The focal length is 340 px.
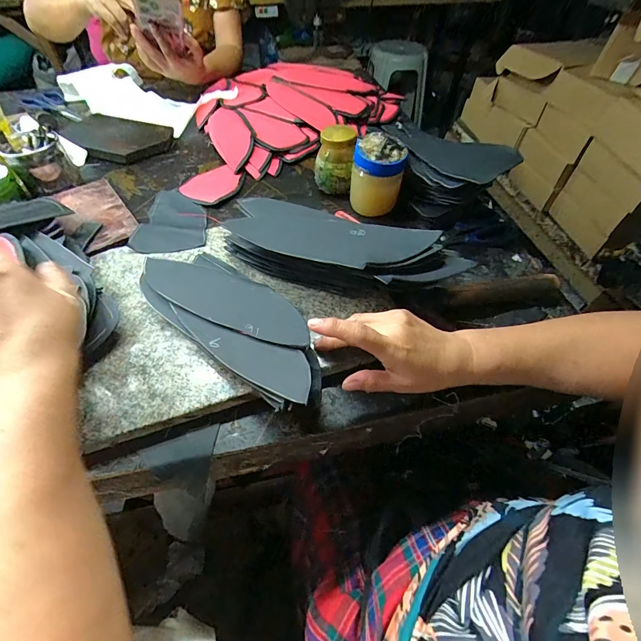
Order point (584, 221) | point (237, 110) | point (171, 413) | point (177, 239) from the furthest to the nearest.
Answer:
1. point (584, 221)
2. point (237, 110)
3. point (177, 239)
4. point (171, 413)

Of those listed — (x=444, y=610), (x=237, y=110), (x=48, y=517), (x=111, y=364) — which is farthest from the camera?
(x=237, y=110)

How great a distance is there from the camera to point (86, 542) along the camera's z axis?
205 millimetres

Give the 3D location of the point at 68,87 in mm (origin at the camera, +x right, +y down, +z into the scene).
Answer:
(-575, -531, 777)

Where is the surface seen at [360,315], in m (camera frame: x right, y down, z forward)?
(0.040, -0.005, 0.340)

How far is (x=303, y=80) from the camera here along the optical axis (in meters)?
0.75

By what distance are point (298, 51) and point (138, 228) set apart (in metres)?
1.71

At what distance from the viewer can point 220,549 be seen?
2.811ft

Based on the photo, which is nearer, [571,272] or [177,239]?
[177,239]

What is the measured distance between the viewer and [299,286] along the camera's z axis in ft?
1.37

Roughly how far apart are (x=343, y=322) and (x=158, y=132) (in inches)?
25.60

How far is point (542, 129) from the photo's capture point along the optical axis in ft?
2.92

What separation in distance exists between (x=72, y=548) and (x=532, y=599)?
275mm

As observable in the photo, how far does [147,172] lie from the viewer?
61.7 cm

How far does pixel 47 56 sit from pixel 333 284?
2.23 m

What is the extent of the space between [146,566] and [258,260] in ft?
2.90

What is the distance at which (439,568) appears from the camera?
0.31 meters

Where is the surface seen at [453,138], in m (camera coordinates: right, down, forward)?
(0.529, -0.726, 1.355)

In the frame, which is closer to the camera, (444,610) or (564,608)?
(564,608)

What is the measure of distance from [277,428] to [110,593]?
164 millimetres

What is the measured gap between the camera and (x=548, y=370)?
319 millimetres

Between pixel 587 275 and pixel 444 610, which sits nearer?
pixel 444 610

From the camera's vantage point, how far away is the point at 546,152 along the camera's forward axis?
2.894 feet
